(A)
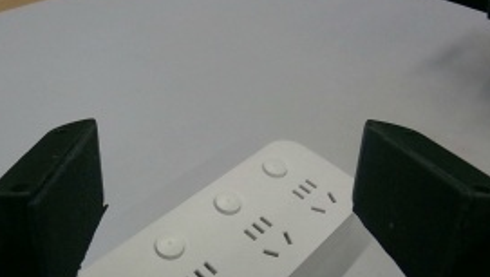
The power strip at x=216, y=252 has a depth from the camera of 19.3 centimeters.
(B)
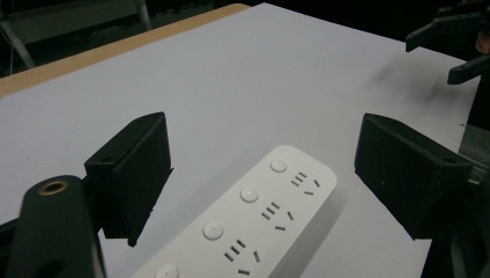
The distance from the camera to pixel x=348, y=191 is 25.4 centimeters.
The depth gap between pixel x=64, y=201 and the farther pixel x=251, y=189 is 15.2 centimeters.
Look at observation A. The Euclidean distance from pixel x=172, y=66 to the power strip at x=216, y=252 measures 23.5 centimeters.
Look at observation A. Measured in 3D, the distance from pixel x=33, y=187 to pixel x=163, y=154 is 21.7 centimeters.
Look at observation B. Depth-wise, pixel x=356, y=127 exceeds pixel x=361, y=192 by 7.5 centimeters.
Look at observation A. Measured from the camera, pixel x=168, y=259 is 18.6 centimeters away.
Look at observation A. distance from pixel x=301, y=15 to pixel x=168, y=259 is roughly 39.8 centimeters
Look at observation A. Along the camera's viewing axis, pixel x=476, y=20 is 55.0 centimeters out.
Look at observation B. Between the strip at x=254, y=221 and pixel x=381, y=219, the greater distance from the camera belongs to pixel x=381, y=219.
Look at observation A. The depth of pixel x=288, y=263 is 19.5 centimeters.
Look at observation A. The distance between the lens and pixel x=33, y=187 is 7.0 centimeters.
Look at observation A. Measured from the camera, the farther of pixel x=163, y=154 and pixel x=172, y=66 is pixel x=172, y=66.
